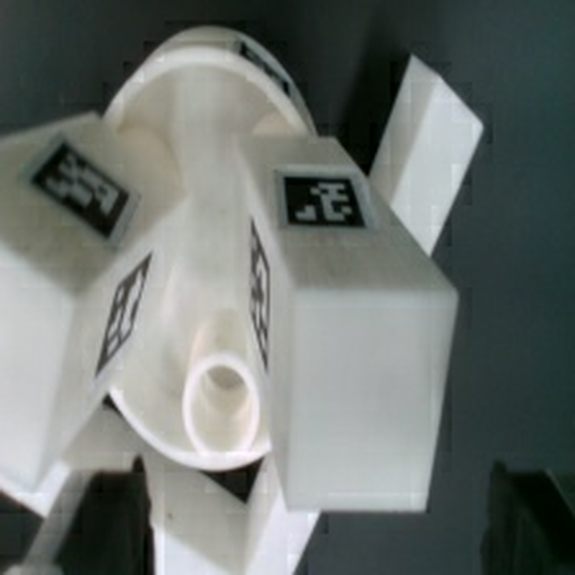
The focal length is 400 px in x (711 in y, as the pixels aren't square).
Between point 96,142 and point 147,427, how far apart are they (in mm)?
74

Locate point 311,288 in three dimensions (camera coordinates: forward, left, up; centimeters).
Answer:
(8.5, -0.4, -0.1)

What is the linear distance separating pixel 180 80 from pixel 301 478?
4.13 inches

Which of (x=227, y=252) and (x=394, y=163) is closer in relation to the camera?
(x=394, y=163)

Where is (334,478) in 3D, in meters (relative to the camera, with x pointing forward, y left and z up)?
(0.098, -0.010, -0.027)

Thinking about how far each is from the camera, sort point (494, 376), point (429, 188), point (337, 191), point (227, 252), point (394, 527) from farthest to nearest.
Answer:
point (394, 527), point (494, 376), point (227, 252), point (429, 188), point (337, 191)

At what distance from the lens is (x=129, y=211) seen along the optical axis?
0.122 m

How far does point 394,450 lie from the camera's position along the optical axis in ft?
0.316

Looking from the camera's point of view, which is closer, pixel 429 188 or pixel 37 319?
pixel 37 319

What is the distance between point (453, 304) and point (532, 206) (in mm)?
129

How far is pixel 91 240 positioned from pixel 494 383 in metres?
0.193

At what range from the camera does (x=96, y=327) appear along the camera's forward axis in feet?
0.350

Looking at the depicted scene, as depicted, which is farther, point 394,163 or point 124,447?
point 124,447

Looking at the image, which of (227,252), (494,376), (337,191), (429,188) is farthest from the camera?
(494,376)

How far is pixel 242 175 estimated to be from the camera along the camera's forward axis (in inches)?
5.02

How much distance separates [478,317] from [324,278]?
5.61 inches

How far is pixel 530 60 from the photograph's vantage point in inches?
6.78

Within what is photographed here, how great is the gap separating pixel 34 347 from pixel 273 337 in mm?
55

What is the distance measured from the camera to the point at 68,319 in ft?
0.300

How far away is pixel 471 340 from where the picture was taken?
20.4 cm

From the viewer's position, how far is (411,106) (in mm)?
156

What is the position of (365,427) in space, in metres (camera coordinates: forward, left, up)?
(0.095, -0.017, -0.019)

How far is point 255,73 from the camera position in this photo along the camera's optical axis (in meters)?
0.141
